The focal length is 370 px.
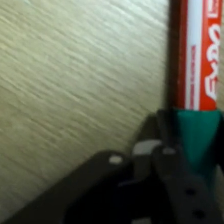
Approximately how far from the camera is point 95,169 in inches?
4.55

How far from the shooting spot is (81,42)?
177mm

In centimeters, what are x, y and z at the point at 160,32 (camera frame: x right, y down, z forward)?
(2.3, -3.8, 17.9)

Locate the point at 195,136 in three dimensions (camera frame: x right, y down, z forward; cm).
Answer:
(3.6, 1.0, 15.9)

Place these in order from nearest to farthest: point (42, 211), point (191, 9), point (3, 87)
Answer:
point (42, 211) < point (191, 9) < point (3, 87)

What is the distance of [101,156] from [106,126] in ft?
0.202

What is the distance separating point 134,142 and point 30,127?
0.168 ft

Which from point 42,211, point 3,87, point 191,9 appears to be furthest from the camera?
point 3,87

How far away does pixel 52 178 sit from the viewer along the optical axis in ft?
0.601

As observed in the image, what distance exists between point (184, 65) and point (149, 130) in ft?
0.118

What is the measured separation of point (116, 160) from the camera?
0.392 feet

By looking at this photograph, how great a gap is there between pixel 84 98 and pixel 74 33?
31mm

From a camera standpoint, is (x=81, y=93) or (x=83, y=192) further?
(x=81, y=93)

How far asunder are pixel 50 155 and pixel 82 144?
16 millimetres

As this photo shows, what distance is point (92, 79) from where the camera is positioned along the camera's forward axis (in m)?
0.180

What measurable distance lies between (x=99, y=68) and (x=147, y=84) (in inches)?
0.97

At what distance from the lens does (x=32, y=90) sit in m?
0.179

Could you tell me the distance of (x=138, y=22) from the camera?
0.177m

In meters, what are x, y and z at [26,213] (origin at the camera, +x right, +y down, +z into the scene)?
(-0.022, 0.026, 0.097)

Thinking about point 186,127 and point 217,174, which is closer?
point 186,127

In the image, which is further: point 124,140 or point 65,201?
point 124,140

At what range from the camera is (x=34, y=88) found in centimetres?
17.9

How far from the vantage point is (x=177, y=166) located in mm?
119
